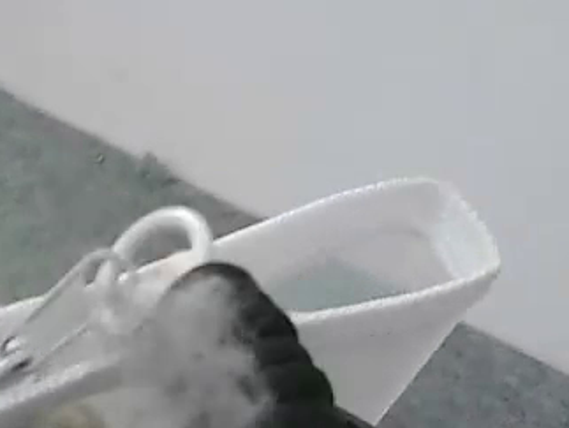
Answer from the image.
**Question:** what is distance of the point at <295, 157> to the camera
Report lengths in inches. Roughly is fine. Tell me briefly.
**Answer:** It's about 21 inches away.

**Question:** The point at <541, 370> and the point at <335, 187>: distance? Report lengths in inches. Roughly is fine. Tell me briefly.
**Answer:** approx 7 inches

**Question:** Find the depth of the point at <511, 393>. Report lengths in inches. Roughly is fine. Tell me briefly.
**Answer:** 17 inches, roughly.

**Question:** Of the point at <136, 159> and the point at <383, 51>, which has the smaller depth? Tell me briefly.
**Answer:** The point at <383, 51>, it seems.

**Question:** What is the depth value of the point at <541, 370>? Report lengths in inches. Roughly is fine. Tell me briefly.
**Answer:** It's roughly 18 inches from the lens.

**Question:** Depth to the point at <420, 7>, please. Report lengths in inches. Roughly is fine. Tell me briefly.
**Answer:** 18 inches from the camera.

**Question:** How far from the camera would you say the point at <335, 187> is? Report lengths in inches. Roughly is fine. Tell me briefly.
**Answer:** It's about 20 inches away.

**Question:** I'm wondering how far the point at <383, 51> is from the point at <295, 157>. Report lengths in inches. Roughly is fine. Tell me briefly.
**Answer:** Straight line: 4 inches.

